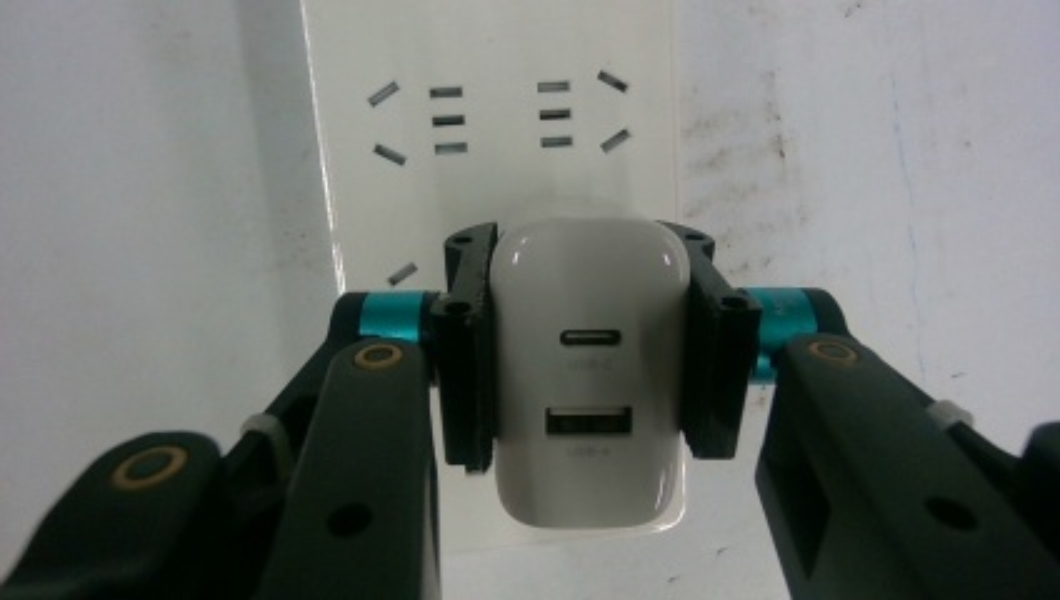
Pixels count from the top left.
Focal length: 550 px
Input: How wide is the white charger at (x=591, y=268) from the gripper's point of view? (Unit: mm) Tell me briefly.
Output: Close to 32 millimeters.
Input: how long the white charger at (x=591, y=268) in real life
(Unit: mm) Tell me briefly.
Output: Maybe 58 millimeters.
